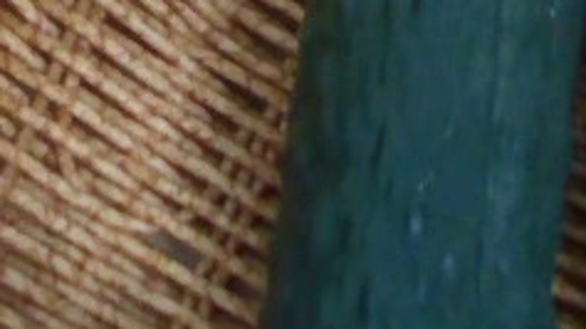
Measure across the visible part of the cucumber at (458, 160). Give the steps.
Real span ≈ 3.8 cm
Edges: (289, 145), (569, 170)
Span in the image = √((569 − 289)² + (170 − 145)²) = 281 px
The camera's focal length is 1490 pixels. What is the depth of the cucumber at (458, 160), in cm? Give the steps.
Distance from the camera = focal length × real span / span in the image = 1490 × 3.8 / 281 = 20.1 cm
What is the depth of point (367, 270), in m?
0.191
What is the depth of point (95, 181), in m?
0.231
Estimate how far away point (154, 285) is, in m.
0.230
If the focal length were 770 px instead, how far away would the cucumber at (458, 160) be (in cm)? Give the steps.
Distance from the camera = focal length × real span / span in the image = 770 × 3.8 / 281 = 10.4 cm
